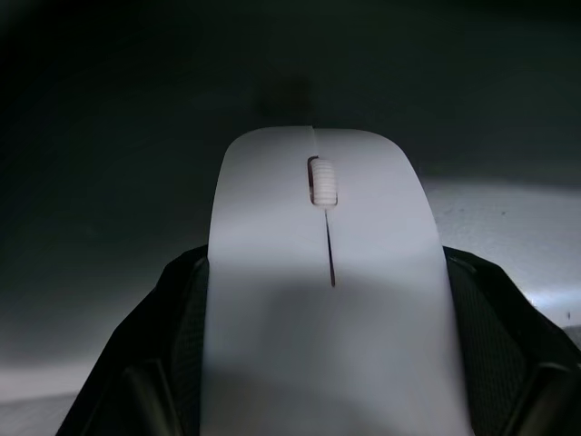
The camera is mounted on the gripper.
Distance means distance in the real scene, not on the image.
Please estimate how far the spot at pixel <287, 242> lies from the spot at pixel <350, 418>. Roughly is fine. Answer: 38 mm
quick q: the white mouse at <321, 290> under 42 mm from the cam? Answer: no
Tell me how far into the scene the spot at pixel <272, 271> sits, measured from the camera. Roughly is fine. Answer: 79 mm
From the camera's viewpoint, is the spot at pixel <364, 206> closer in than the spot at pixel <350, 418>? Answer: no
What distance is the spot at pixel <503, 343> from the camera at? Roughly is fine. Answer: 63 mm
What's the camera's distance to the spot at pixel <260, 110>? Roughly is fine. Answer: 152 mm
